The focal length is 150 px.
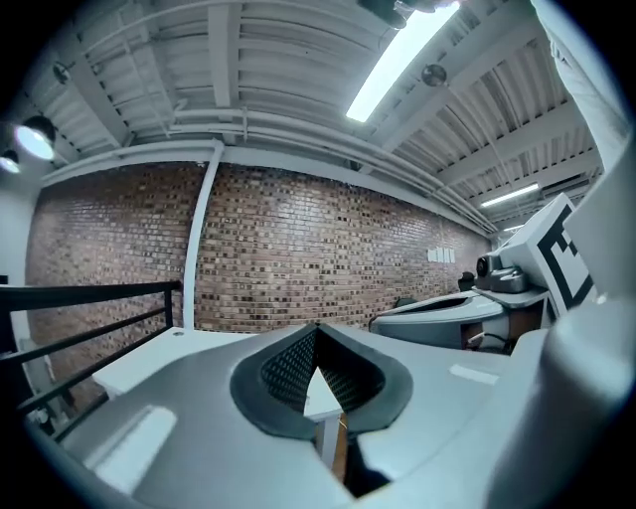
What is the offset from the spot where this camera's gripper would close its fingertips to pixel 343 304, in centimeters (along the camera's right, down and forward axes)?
(27.3, 59.0, 158.0)

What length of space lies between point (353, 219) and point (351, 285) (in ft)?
2.799

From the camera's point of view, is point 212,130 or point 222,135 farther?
point 222,135

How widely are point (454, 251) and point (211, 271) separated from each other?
14.449 ft

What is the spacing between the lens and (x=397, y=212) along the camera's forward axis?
2.233 m

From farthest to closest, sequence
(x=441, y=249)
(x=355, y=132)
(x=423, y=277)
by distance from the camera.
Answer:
(x=441, y=249)
(x=423, y=277)
(x=355, y=132)

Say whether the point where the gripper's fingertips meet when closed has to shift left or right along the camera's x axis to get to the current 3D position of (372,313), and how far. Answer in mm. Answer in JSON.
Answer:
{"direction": "right", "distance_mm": 674}

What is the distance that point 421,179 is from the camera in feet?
6.894

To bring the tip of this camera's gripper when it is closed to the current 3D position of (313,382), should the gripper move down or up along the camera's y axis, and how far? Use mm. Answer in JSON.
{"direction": "down", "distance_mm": 399}

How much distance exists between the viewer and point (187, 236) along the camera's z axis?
125.1cm

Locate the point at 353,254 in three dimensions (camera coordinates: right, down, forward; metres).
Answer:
(0.420, 0.062, 1.832)

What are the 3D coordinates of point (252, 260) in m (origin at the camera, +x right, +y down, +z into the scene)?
(-0.674, 0.111, 1.447)

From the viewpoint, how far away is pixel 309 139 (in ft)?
4.777

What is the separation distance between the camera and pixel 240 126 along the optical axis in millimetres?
1199

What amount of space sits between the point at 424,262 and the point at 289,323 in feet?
7.711

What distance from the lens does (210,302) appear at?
4.078ft

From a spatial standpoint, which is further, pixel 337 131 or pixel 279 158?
pixel 279 158

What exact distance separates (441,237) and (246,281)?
352.7cm

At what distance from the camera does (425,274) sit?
2.253 meters

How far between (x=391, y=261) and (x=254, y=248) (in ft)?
5.845

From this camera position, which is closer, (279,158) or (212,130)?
(212,130)

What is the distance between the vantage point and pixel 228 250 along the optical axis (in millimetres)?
1380

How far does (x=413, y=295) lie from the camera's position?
2.089 meters

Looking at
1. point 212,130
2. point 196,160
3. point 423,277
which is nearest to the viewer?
point 212,130

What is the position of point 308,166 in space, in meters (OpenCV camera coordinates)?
(-0.142, -1.093, 1.813)

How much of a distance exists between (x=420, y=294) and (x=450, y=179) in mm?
2123

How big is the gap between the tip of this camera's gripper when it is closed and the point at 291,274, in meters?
1.490
